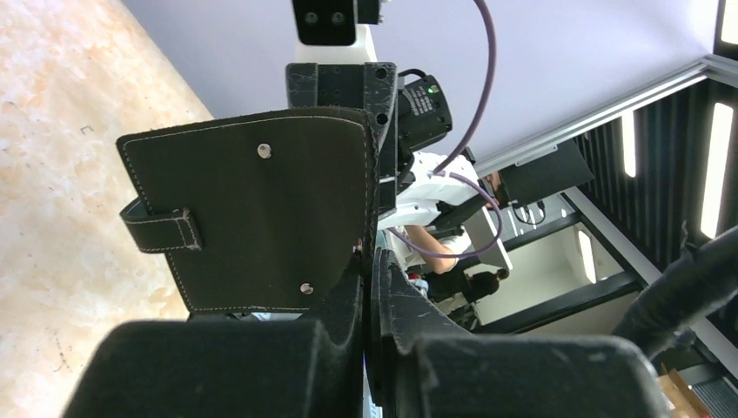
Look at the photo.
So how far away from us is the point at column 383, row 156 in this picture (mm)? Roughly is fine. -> 262 millimetres.
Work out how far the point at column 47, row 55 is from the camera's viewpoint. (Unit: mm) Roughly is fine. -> 385 millimetres.
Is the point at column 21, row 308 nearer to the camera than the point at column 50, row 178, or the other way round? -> The point at column 21, row 308.
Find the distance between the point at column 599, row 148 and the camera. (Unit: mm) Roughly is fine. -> 4009 millimetres.
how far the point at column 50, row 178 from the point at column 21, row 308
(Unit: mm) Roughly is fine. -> 123 millimetres.
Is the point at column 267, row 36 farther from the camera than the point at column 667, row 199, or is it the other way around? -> The point at column 667, row 199.
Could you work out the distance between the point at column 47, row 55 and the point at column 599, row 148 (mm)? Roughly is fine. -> 4573 millimetres.
